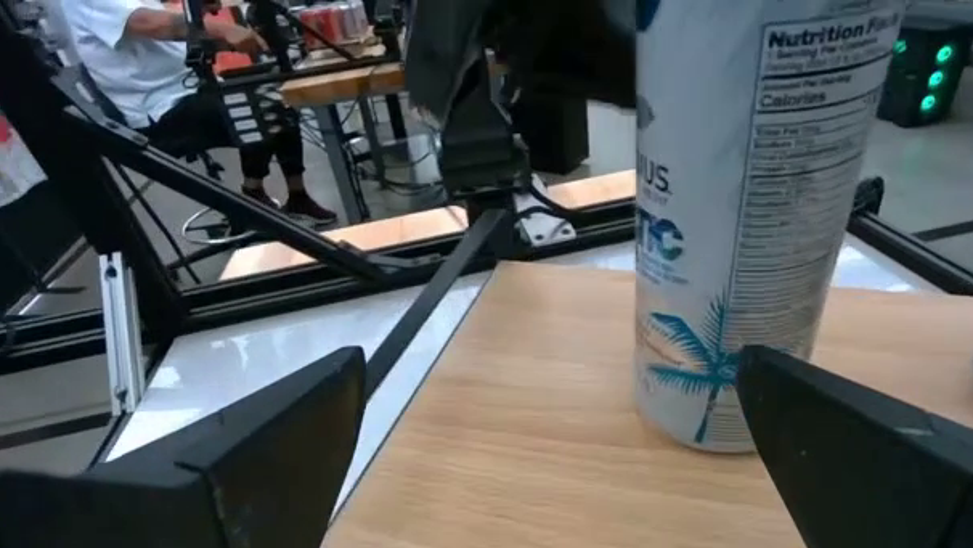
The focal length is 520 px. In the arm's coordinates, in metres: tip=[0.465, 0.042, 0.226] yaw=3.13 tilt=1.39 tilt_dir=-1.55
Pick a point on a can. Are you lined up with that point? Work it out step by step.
Can: at (761, 69)
Where the gripper would land if lowered vertically: below the image
Error right in the image ≈ 0.052 m
Error up in the image ≈ 0.033 m
Image right, in the arm's axes = (cos(yaw), sin(yaw)) = (cos(3.13), sin(3.13)) = (-1.000, 0.012)
Image up, in the arm's axes = (-sin(yaw), cos(yaw)) = (-0.012, -1.000)
Move = error right × image right + error up × image up = 0.052 × (-1.000, 0.012) + 0.033 × (-0.012, -1.000) = (-0.052, -0.032) m
Goal = tip + move = (0.465, 0.042) + (-0.052, -0.032) = (0.413, 0.010) m
Length of the move = √((-0.052)² + (-0.032)²) = 0.061 m
Lined up (within 0.02 m)? 0.061 ≥ 0.02, so no
